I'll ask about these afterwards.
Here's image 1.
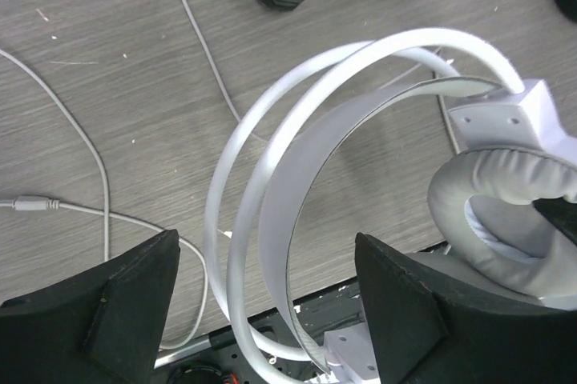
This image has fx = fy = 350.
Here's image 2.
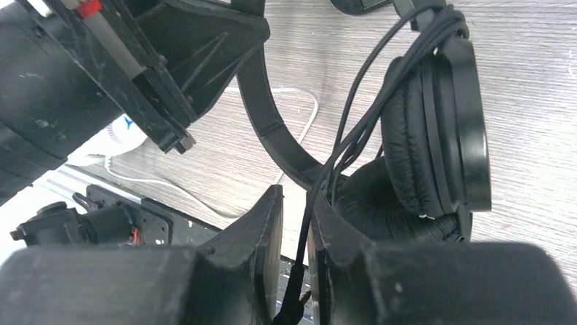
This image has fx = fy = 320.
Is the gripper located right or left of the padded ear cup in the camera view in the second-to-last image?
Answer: left
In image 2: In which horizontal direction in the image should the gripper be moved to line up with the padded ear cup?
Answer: right
